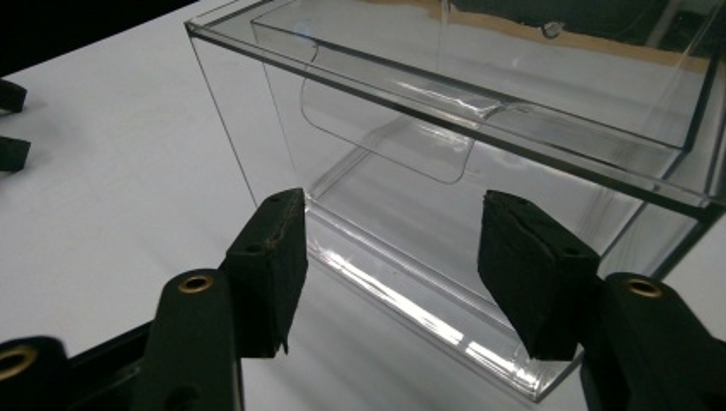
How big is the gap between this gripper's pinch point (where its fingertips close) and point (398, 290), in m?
0.079

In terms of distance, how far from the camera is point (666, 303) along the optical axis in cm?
6.3

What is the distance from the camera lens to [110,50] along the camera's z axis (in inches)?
15.64

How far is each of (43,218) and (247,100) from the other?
18.7 centimetres

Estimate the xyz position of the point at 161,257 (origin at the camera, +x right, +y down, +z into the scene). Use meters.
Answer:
(-0.111, 0.029, 0.205)

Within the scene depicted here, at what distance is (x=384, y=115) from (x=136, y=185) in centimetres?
20.9

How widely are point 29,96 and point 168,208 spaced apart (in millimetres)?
239

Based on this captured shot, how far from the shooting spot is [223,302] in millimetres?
64

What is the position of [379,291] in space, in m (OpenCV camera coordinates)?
(0.008, 0.043, 0.182)

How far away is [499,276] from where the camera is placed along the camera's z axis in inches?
3.56

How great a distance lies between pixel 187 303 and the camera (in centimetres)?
6.4

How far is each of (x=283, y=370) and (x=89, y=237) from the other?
150 millimetres

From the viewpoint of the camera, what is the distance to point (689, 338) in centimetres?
5.6

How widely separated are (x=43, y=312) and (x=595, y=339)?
23.8cm

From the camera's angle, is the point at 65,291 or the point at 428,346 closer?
the point at 428,346

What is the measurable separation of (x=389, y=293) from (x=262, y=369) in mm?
66

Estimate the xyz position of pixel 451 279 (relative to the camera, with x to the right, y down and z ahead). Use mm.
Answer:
(43, 36, 181)

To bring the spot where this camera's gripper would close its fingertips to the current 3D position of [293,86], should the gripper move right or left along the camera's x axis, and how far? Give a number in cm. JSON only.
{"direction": "left", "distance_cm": 3.2}

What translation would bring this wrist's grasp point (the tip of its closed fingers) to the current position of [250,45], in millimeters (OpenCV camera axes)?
(-44, -56, 3)

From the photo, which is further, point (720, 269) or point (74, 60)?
point (74, 60)

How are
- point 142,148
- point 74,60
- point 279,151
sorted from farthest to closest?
point 74,60 > point 142,148 > point 279,151

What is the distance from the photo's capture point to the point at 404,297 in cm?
18.0

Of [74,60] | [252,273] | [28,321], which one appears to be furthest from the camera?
[74,60]

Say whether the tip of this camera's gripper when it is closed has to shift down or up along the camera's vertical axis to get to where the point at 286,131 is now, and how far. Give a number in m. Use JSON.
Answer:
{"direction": "up", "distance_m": 0.036}

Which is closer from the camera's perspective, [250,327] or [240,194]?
[250,327]

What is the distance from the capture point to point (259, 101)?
0.139 m

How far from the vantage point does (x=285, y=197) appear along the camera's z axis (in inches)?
3.91
